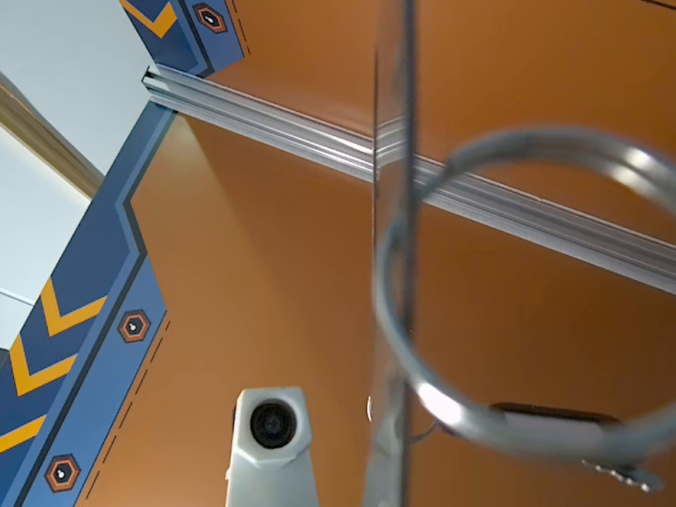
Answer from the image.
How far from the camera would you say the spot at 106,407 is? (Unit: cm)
69.8 cm
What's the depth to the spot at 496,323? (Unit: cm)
68.8 cm
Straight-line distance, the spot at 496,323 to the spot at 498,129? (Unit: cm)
23.9 cm
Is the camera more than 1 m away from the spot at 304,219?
no
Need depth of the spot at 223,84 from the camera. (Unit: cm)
80.0 cm
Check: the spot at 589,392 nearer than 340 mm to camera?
no
